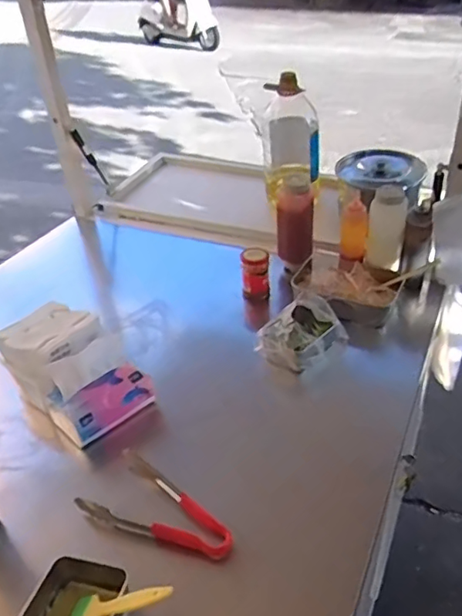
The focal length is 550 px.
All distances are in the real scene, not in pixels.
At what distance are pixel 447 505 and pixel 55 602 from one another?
55.70 inches

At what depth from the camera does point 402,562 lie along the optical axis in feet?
5.198

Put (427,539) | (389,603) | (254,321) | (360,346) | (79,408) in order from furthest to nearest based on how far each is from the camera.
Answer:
1. (427,539)
2. (389,603)
3. (254,321)
4. (360,346)
5. (79,408)

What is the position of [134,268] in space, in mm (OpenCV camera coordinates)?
(-299, -121, 1748)

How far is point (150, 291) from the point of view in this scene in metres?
1.759

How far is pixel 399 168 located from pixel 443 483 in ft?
3.483

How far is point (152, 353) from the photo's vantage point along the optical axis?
1140 mm

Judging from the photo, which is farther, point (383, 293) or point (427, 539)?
point (427, 539)

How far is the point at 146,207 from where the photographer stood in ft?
5.352

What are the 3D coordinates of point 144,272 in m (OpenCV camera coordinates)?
(-0.267, -0.109, 1.743)

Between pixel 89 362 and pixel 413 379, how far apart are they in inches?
26.68

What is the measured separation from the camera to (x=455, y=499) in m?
1.728

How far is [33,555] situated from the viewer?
0.845 metres

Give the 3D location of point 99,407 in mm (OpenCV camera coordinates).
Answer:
(-222, 168, 935)

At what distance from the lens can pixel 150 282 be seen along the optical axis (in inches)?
68.93

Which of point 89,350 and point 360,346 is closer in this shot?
point 89,350

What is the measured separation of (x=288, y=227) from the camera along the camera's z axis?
1.234m

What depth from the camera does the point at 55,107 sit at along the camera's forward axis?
144.6 cm

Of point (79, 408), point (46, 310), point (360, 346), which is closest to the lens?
point (79, 408)

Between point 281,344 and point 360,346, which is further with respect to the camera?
point 360,346

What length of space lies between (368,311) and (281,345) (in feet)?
0.773

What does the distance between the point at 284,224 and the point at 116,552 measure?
29.54 inches

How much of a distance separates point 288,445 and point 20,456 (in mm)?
503
